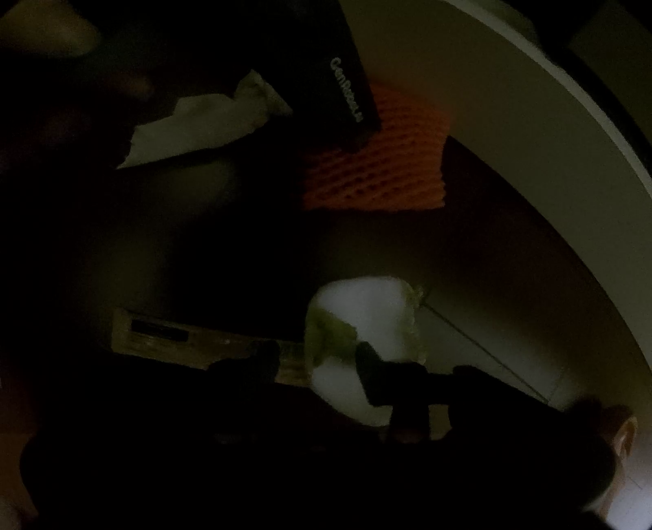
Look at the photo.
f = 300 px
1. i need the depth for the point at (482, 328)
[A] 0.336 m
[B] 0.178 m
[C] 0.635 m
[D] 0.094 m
B
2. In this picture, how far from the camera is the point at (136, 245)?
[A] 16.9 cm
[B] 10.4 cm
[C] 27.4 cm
A
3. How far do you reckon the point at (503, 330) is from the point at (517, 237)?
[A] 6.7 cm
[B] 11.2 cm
A
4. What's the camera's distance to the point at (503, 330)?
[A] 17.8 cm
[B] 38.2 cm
A
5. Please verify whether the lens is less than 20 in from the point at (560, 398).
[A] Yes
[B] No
A
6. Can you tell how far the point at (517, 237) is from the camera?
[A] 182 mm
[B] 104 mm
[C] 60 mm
A
